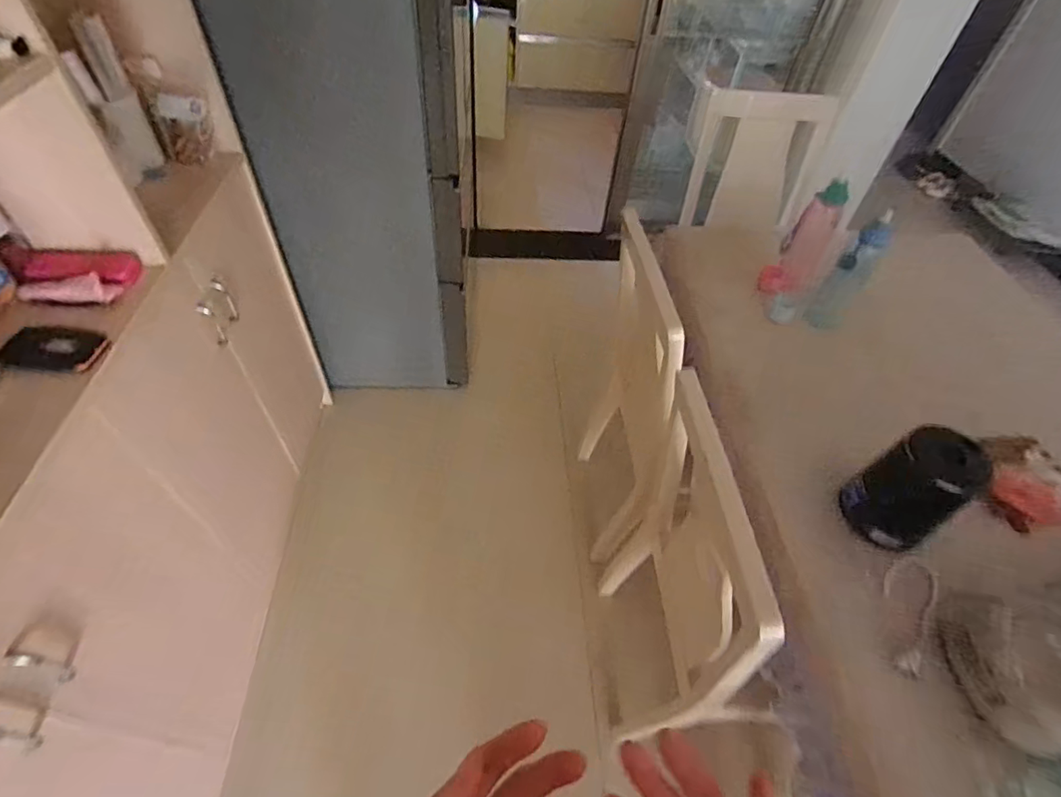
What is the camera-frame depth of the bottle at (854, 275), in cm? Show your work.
Opposite edges: (893, 209), (813, 326)
Actual size across the line of sight ≈ 28.2 cm
Size in the image = √((893 − 813)² + (326 − 209)²) = 142 px
Focal length ≈ 520 px
Depth = focal length × actual size / size in the image = 520 × 28.2 / 142 = 103.3 cm
